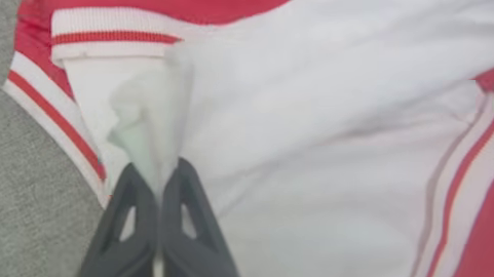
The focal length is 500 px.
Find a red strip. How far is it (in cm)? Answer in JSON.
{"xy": [85, 37], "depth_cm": 17.8}
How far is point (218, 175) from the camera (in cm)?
16.2
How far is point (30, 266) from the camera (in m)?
0.172
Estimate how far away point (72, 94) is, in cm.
18.2
